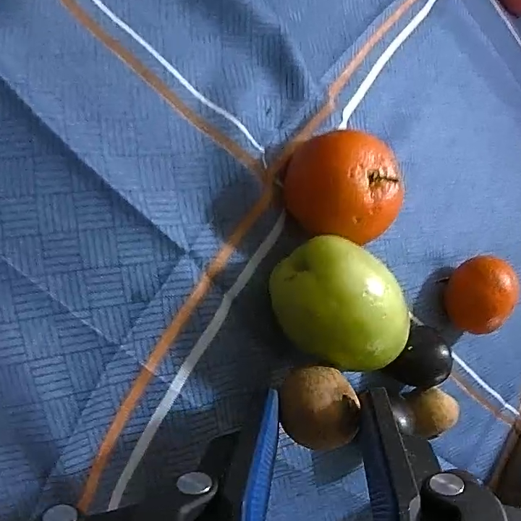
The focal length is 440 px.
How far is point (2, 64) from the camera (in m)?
0.09
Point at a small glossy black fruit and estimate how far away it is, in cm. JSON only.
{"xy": [424, 362], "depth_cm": 16.6}
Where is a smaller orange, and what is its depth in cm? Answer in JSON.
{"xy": [480, 293], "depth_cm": 18.1}
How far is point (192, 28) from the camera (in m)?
0.13
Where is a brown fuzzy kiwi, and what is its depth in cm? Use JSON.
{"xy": [315, 398], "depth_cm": 12.5}
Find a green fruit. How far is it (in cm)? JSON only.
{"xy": [340, 303], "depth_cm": 12.6}
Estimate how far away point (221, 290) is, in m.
0.14
